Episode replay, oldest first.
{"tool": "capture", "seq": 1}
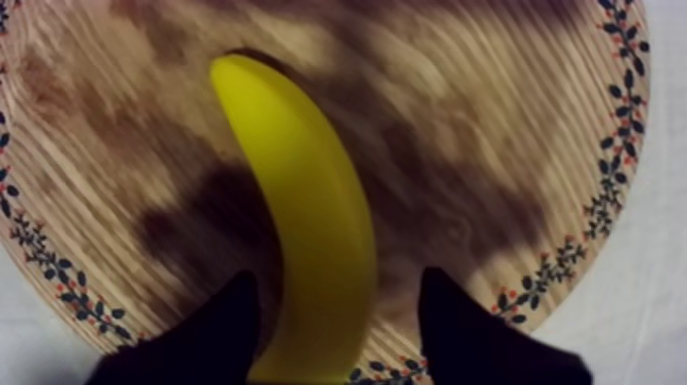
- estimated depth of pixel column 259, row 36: 0.125 m
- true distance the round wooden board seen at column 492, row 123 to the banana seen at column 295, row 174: 0.077 m
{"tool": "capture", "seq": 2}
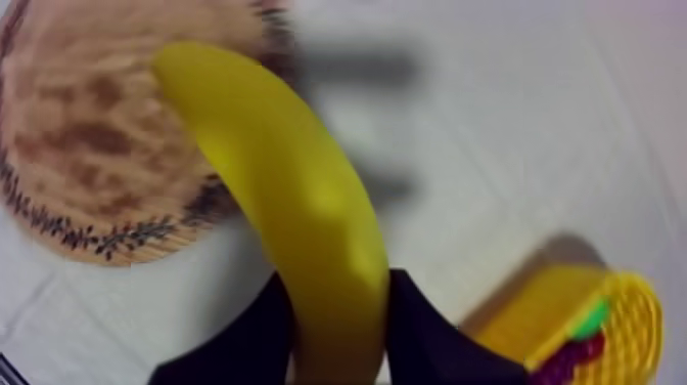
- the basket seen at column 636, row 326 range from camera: 0.312 m
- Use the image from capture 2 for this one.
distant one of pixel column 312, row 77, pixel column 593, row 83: Pixel column 593, row 83
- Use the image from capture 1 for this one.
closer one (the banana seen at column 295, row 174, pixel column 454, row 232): The banana seen at column 295, row 174
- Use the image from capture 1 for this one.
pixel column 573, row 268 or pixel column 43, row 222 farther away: Pixel column 573, row 268
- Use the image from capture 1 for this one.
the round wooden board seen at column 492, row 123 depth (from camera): 0.140 m
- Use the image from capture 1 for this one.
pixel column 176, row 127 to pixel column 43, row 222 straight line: 0.077 m
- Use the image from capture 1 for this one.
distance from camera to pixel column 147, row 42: 0.121 m
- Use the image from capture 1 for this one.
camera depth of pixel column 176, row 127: 0.132 m
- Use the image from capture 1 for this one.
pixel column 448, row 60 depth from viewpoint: 0.133 m
